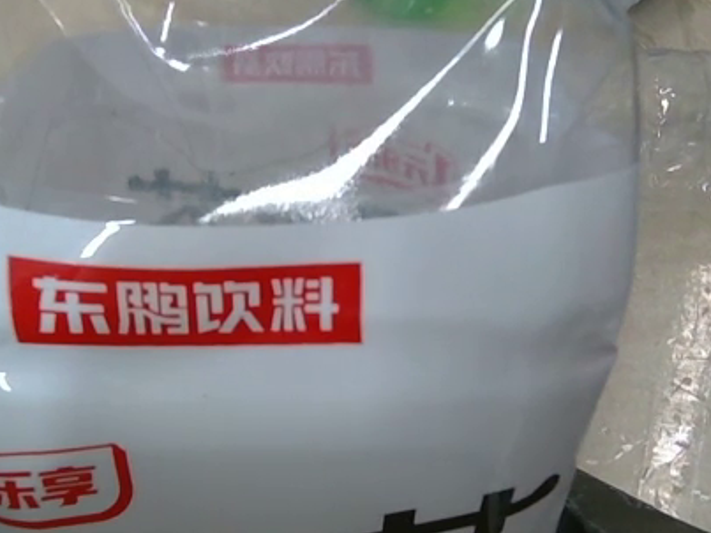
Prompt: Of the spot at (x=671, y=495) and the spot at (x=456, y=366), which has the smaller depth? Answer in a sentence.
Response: Looking at the spot at (x=671, y=495) and the spot at (x=456, y=366), the camera sits closer to the spot at (x=456, y=366).

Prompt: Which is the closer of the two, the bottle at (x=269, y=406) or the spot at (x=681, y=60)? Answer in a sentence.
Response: Between the spot at (x=681, y=60) and the bottle at (x=269, y=406), the nearer to the camera turns out to be the bottle at (x=269, y=406).

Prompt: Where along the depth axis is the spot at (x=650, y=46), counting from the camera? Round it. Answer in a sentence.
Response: The spot at (x=650, y=46) appears at a camera distance of 34 cm.

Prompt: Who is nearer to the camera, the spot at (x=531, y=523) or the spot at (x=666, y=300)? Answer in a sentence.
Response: In this photo, of the spot at (x=531, y=523) and the spot at (x=666, y=300), the one closer to the camera is the spot at (x=531, y=523).

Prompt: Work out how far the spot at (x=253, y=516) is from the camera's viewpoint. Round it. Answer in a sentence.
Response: The distance between the lens and the spot at (x=253, y=516) is 6 cm.

